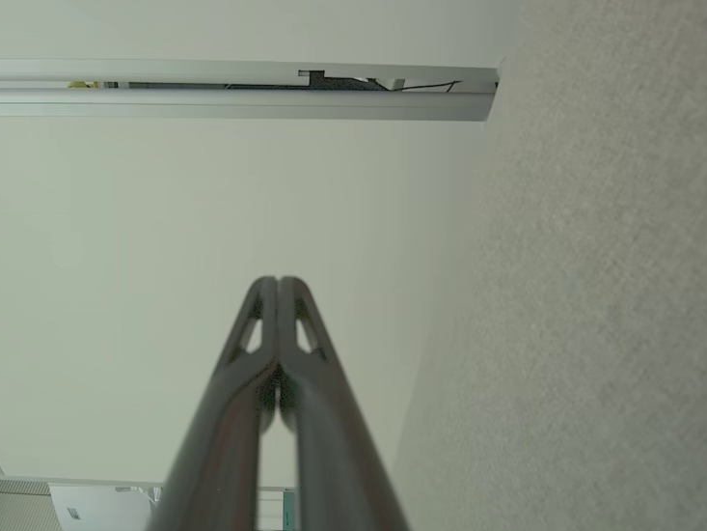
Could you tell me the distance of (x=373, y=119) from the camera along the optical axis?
67.0cm

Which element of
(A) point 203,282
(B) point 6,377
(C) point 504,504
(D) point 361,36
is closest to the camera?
(C) point 504,504

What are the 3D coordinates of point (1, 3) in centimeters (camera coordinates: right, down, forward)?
(-43.8, -33.0, 52.5)

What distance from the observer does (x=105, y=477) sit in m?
1.17

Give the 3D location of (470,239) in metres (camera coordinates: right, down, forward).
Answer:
(0.090, -0.021, 0.392)

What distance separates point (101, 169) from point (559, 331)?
26.08 inches

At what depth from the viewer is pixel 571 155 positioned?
244 mm

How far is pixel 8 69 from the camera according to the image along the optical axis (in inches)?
22.51

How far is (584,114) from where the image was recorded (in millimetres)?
235

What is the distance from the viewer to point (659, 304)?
0.610ft

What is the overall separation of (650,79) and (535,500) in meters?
0.21

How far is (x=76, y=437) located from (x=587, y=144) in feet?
4.01

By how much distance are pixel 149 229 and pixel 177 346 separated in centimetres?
27.3

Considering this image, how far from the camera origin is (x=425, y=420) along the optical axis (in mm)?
492

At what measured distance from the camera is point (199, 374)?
952 millimetres

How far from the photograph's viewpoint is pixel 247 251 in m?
0.78

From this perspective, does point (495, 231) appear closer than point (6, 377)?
Yes

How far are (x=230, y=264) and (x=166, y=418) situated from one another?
0.48 meters

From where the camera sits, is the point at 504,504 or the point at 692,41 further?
the point at 504,504

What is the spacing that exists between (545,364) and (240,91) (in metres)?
0.54

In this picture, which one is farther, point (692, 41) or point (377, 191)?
point (377, 191)

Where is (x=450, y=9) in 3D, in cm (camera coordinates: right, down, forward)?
(11.7, -31.4, 59.7)

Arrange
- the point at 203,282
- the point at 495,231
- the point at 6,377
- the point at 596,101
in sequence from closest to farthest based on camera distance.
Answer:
the point at 596,101
the point at 495,231
the point at 203,282
the point at 6,377
